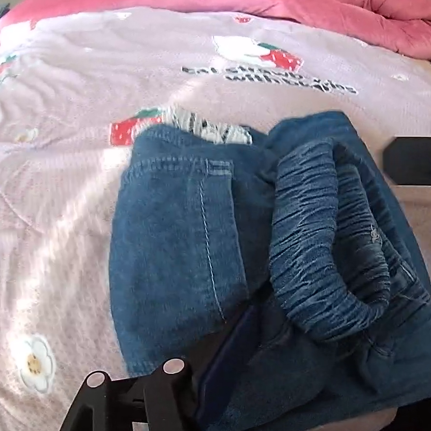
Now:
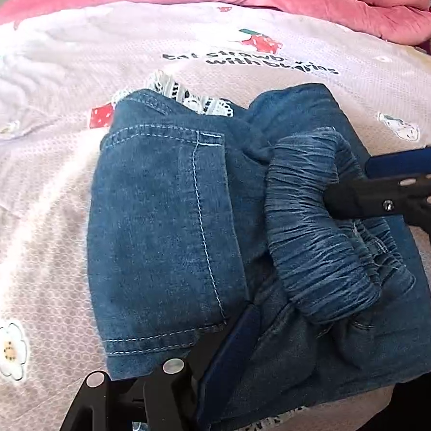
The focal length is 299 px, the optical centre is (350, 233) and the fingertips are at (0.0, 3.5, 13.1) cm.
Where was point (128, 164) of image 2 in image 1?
[141, 199]
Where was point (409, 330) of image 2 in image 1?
[418, 357]
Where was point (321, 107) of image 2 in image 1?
[340, 135]
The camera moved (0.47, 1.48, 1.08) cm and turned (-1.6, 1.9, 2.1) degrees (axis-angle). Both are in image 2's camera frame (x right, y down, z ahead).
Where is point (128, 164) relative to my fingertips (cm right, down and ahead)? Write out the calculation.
Match in image 1: (141, 199)
Lens distortion: too large to triangulate
Depth by eye ~ 10.1 cm
Right of the camera ~ -9.7 cm
Down from the camera ~ -3.0 cm
Offset = (right, down, depth) - fingertips = (-9.7, -3.0, 10.1) - (0.0, 3.5, 13.1) = (-9.7, -6.5, -3.0) cm
Between the fingers? no
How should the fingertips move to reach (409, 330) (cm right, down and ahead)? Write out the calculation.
Match in image 1: (418, 357)
Lens distortion: too large to triangulate
Depth by eye ~ 16.6 cm
Right of the camera ~ 3.4 cm
Down from the camera ~ 5.7 cm
Offset = (right, down, depth) - fingertips = (3.4, 5.7, 16.6) - (0.0, 3.5, 13.1) = (3.4, 2.2, 3.5) cm
Between the fingers? no
